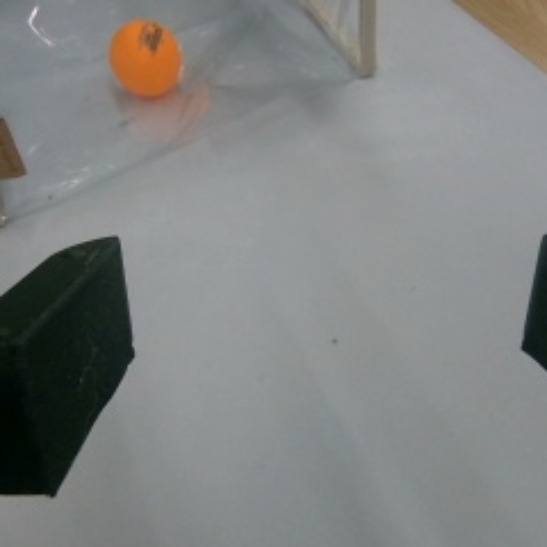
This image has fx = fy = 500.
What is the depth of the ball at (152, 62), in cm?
27.2
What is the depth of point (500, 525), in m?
0.177
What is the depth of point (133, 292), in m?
0.227
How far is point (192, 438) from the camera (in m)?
0.193
